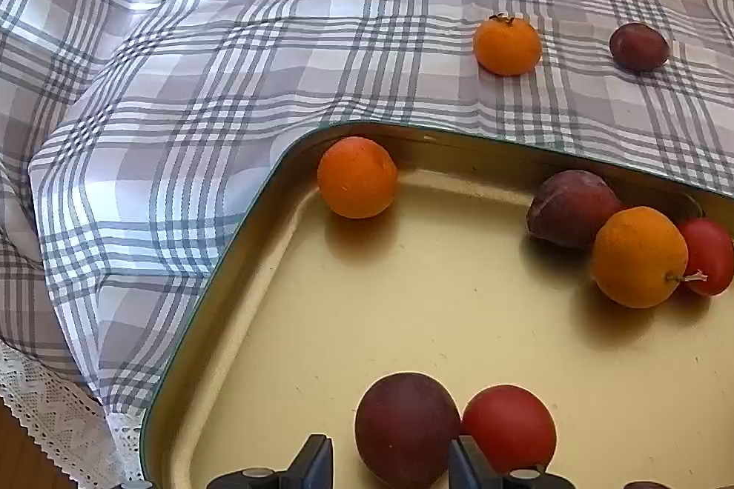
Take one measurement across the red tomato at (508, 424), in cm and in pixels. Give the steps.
Real size ≈ 3.6 cm
Edges: (479, 392), (546, 466)
Apparent size = √((546 − 479)² + (466 − 392)²) = 100 px
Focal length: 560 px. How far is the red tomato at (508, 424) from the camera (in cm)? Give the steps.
Distance = focal length × real size / apparent size = 560 × 3.6 / 100 = 20.2 cm
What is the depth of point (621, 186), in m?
0.249
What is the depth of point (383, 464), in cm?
18.2
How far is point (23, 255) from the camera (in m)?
0.338
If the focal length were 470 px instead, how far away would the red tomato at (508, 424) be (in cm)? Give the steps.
Distance = focal length × real size / apparent size = 470 × 3.6 / 100 = 16.9 cm
